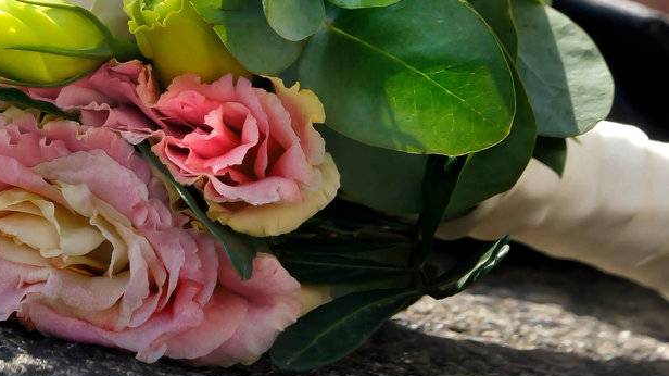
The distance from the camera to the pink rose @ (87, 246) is 51 cm.
